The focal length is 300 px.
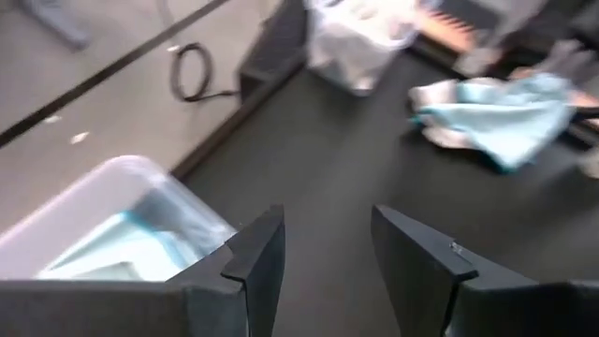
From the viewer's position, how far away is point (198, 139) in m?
1.491

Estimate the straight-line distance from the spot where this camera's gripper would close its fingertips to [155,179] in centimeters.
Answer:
26.9

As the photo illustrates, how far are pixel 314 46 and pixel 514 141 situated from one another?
440mm

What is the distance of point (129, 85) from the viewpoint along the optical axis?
158.9 centimetres

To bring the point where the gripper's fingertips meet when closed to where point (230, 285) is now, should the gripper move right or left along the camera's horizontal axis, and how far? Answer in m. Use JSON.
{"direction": "left", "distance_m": 0.023}

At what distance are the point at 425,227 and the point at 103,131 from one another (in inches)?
66.35

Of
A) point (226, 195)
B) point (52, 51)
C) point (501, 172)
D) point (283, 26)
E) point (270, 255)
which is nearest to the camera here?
point (270, 255)

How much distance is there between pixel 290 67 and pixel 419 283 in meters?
0.593

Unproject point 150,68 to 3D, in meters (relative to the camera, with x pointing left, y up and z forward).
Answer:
(0.841, 0.570, 1.668)

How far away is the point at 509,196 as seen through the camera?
21.92 inches

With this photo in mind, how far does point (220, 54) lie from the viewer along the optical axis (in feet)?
5.914

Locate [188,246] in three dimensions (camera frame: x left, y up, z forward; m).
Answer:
(0.136, -0.090, 0.363)

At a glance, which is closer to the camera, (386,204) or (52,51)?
(386,204)

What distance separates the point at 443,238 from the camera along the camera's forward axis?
0.256 feet

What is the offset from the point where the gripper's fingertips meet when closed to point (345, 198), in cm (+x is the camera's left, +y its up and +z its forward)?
(-6.3, -2.6, 39.6)

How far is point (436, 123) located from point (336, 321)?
40.9 cm

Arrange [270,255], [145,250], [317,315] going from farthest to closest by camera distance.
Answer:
[317,315], [145,250], [270,255]

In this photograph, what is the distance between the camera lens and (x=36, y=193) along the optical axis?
1.254m

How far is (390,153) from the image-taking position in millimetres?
565

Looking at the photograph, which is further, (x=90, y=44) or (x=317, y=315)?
(x=90, y=44)

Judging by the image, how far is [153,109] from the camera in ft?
5.054

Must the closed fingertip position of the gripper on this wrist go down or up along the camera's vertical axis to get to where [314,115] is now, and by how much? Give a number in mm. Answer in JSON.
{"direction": "up", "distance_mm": 126}

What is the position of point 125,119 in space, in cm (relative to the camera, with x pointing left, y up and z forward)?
(87.0, 25.9, 148.8)

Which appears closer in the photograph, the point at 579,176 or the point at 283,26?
the point at 579,176

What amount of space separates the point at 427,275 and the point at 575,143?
81.1 cm

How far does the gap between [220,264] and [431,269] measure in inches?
1.85

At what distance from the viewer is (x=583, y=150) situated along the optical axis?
0.642 metres
